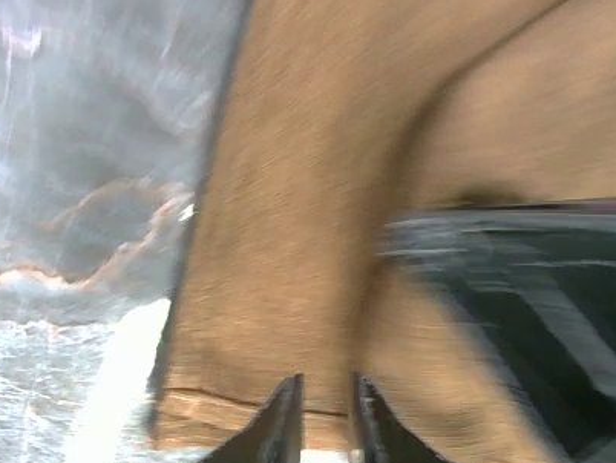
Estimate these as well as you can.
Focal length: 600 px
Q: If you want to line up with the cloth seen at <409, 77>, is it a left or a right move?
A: right
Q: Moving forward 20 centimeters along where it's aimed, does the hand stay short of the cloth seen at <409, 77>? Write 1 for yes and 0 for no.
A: 0
